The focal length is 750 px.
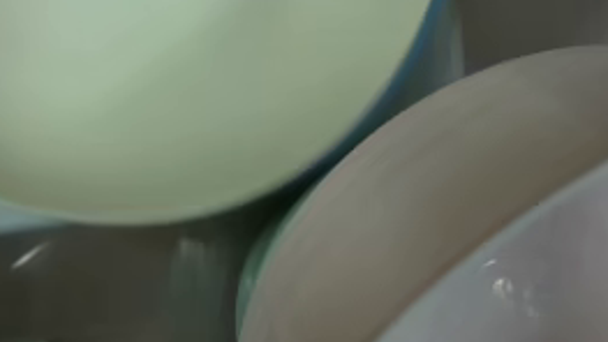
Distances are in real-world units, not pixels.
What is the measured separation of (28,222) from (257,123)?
0.278 feet

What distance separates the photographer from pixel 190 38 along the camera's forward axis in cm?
25.1

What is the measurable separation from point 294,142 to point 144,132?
0.150ft

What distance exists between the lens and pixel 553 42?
34.2cm

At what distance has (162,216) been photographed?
19.8 cm

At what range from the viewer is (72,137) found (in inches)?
8.70

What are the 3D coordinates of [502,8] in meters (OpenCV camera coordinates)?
(0.082, -0.067, 0.331)

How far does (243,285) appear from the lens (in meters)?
0.275

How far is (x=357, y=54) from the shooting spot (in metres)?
0.243

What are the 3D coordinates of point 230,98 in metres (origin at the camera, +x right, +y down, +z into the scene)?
(-0.024, -0.023, 0.240)

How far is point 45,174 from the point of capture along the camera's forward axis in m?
0.200

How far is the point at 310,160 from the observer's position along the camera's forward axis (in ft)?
0.733

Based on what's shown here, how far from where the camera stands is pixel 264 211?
0.922 feet

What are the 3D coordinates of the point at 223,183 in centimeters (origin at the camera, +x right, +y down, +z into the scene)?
(-2.3, 0.4, 21.4)
